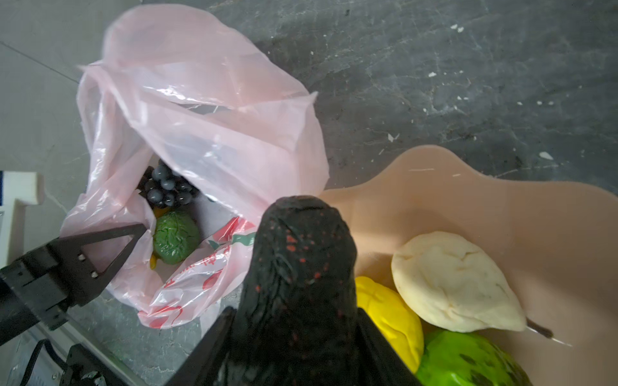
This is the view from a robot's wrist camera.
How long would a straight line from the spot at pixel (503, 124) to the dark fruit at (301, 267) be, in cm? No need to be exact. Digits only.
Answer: 25
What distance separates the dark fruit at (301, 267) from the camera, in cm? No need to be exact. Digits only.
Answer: 7
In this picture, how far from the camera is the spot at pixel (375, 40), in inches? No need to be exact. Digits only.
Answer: 11
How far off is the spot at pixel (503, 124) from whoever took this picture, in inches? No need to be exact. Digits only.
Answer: 8
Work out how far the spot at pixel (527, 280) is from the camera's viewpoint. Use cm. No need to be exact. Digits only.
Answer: 16
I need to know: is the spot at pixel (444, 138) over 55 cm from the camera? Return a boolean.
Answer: false
